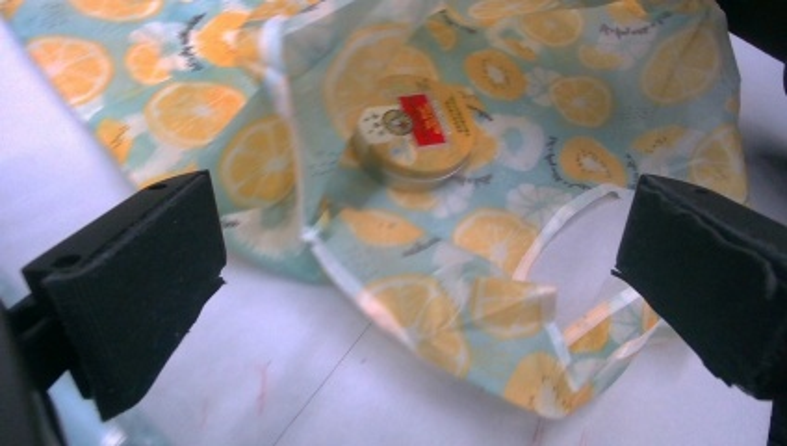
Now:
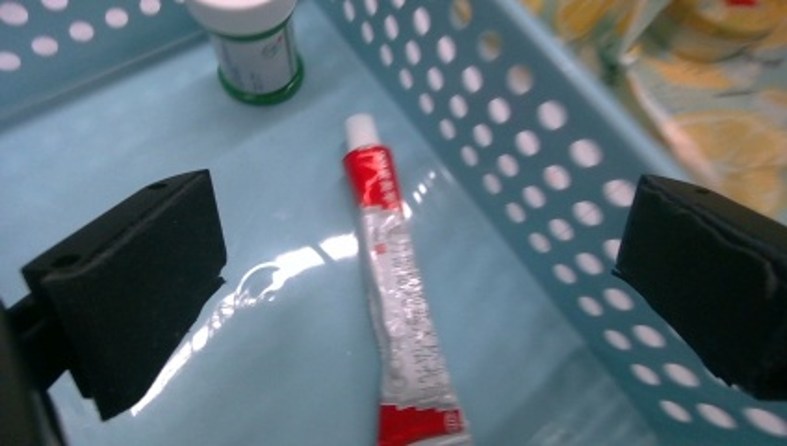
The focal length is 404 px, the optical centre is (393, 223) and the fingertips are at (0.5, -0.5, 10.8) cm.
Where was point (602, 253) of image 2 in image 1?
out of view
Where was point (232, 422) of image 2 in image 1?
out of view
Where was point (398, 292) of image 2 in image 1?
out of view
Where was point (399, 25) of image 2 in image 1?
out of view
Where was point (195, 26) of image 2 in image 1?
out of view
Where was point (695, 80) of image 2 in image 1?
[387, 236]
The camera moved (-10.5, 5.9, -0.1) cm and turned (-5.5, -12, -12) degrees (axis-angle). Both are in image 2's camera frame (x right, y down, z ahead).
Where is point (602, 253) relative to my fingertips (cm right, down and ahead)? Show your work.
Same point in image 1: out of view, so can't triangulate
Depth ≈ 13.1 cm
Right of the camera = (x - centre x) · depth / focal length = (602 - 393) · 13.1 / 404 = 6.8 cm
Down from the camera = (y - centre y) · depth / focal length = (253 - 223) · 13.1 / 404 = 1.0 cm
From the fingertips = (right, down, depth) - fingertips = (6.8, 1.0, 13.1) - (0.5, -0.5, 10.8) = (6.3, 1.5, 2.3) cm
Would the fingertips close on that exact spot? no
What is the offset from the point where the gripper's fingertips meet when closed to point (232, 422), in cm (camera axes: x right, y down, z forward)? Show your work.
Same point in image 1: out of view, so can't triangulate
Depth ≈ 14.6 cm
Right of the camera = (x - centre x) · depth / focal length = (232 - 393) · 14.6 / 404 = -5.8 cm
Down from the camera = (y - centre y) · depth / focal length = (422 - 223) · 14.6 / 404 = 7.2 cm
From the fingertips = (right, down, depth) - fingertips = (-5.8, 7.2, 14.6) - (0.5, -0.5, 10.8) = (-6.3, 7.7, 3.8) cm
Would the fingertips close on that exact spot? no
